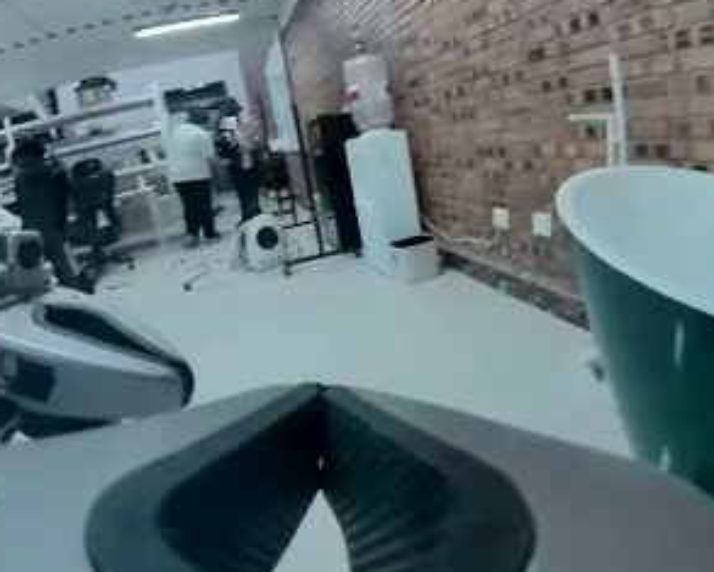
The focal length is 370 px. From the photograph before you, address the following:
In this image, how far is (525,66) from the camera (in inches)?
46.14

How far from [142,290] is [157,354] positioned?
2869 mm

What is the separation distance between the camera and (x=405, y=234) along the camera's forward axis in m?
2.143

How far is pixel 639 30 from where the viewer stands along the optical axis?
741mm

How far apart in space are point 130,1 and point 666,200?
484.3 cm

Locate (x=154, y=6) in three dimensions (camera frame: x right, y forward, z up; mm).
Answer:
(-2366, 3127, 3197)

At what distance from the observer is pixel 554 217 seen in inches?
52.87

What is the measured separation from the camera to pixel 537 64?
1.116 m

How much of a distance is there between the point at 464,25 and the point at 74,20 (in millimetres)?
4458

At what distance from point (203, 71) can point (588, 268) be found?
5.219 m

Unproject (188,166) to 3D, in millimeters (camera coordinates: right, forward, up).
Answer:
(-1783, 3509, 1222)

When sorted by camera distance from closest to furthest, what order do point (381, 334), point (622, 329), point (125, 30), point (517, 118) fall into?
point (622, 329)
point (517, 118)
point (381, 334)
point (125, 30)

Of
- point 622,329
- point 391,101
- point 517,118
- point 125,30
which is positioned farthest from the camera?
point 125,30

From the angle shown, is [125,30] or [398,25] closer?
[398,25]

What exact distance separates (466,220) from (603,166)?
0.873 meters

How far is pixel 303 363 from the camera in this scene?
148.8 cm

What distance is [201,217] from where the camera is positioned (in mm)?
3756

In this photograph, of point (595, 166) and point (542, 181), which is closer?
point (595, 166)

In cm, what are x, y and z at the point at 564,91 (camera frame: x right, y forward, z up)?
(73.0, 107.1, 63.4)

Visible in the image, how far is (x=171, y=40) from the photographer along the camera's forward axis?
146.22 inches

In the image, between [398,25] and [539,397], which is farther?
[398,25]

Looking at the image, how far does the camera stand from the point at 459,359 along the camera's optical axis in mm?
1361

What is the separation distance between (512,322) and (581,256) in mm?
1030
